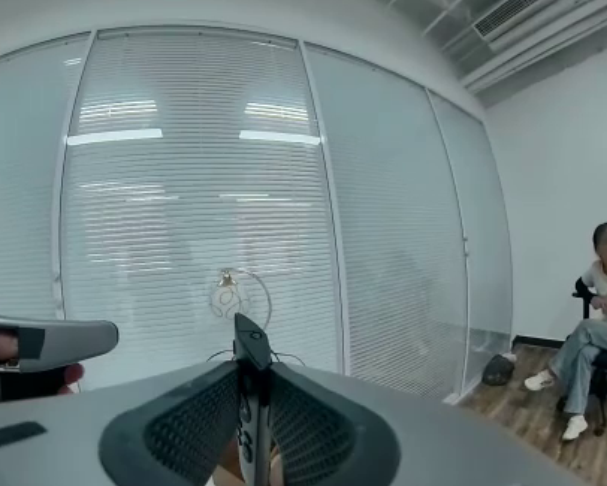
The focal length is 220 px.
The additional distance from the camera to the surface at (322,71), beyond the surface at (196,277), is 37.7 centimeters.
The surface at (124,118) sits 66.7 centimeters from the camera.
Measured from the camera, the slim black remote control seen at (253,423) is 9.1 centimeters away.
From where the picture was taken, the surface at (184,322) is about 69.7 centimeters away.
